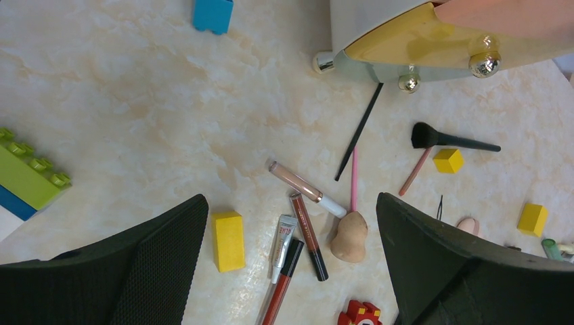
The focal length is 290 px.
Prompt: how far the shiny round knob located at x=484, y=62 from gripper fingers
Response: 20.2cm

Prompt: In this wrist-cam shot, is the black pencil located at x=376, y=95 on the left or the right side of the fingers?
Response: Right

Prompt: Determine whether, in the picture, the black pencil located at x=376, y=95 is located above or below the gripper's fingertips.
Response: Above

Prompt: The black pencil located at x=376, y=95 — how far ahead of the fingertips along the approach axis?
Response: 21.5cm

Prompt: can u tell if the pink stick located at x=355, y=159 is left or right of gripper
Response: Right

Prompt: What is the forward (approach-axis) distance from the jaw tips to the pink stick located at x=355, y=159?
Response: 14.9cm

